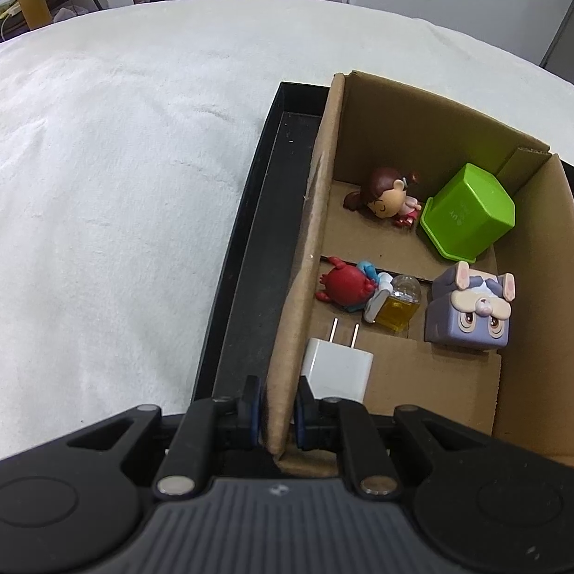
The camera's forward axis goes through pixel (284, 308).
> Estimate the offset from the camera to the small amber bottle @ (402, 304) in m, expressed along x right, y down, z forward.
(0.067, 0.001, 0.180)
